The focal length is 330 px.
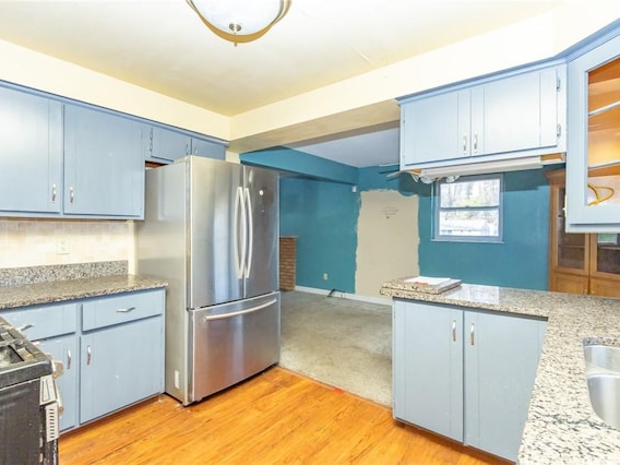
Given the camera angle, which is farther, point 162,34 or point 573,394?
point 162,34

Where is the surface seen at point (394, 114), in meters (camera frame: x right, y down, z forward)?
(0.62, -0.87, 2.43)

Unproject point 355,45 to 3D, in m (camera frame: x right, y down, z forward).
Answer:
(0.26, -1.10, 1.93)

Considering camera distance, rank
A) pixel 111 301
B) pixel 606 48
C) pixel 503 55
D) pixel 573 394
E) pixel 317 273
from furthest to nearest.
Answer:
pixel 317 273 > pixel 111 301 > pixel 503 55 > pixel 606 48 > pixel 573 394

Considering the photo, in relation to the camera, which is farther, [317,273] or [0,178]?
[317,273]

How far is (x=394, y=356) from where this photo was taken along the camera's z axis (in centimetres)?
210

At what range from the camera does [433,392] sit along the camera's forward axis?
1941 mm

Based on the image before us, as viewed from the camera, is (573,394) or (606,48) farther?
(606,48)

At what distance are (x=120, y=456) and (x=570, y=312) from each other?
2444mm

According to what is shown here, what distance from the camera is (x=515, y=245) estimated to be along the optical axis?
13.6ft

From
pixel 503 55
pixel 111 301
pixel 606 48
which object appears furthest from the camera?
pixel 111 301

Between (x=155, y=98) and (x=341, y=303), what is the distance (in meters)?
4.06

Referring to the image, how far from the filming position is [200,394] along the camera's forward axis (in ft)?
7.72

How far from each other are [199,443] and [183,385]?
0.49 m

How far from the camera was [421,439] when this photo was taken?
2003 millimetres

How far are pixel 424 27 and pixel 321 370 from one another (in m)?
2.65

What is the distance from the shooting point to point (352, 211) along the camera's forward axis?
5884mm

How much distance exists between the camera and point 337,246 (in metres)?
6.07

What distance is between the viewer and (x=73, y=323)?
196 cm

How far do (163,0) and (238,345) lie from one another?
7.40 feet

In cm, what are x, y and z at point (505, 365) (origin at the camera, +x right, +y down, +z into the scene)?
(101, 69, 171)

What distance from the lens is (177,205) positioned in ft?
7.82

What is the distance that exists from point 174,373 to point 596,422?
2.44 metres
